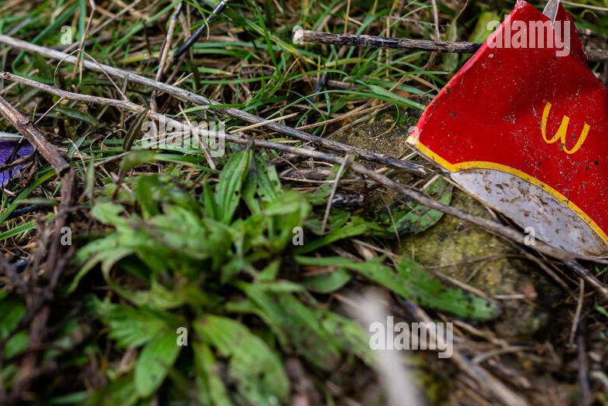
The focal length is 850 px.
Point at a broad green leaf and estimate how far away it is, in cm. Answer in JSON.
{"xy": [426, 290], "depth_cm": 32.2}
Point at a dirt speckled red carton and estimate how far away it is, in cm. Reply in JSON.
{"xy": [537, 134], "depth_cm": 36.0}
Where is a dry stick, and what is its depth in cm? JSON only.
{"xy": [219, 134], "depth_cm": 36.7}
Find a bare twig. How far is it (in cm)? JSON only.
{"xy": [89, 66], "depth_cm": 41.3}
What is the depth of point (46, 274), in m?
0.32
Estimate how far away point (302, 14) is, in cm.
43.0
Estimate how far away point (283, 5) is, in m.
0.44
